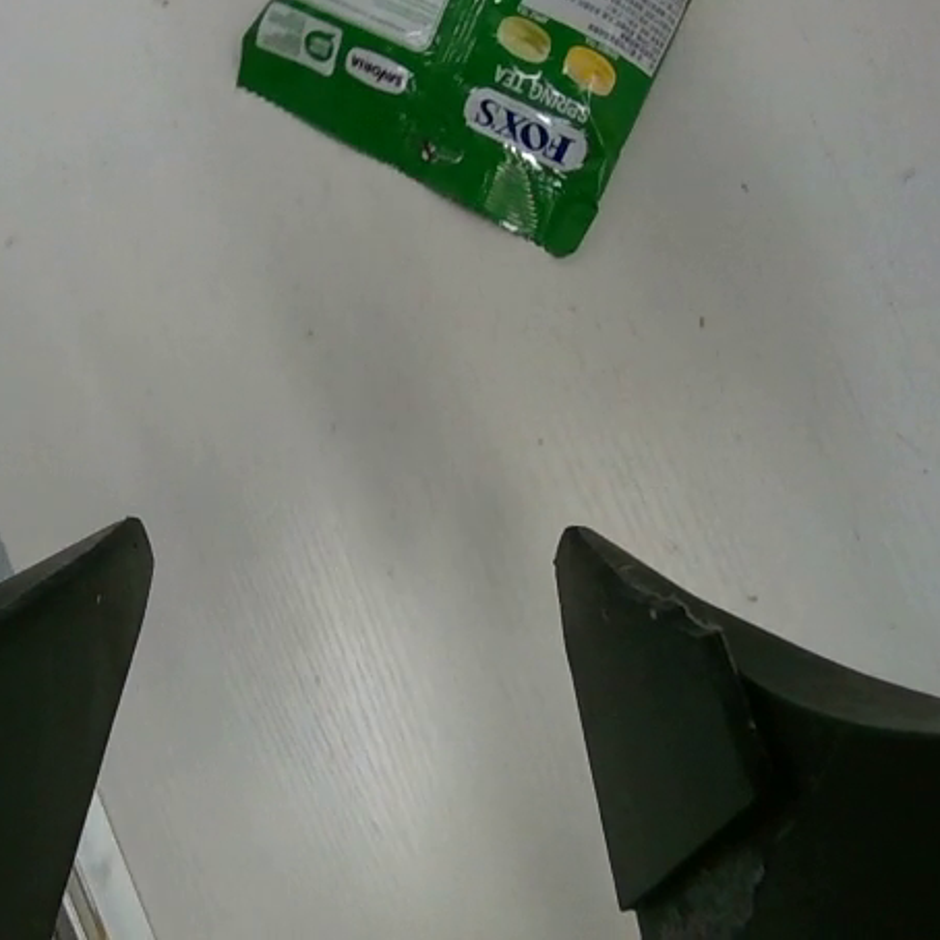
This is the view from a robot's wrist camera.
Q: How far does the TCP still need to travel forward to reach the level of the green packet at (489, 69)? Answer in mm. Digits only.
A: 181
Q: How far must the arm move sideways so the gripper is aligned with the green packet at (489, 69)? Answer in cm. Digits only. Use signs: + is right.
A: 3.9
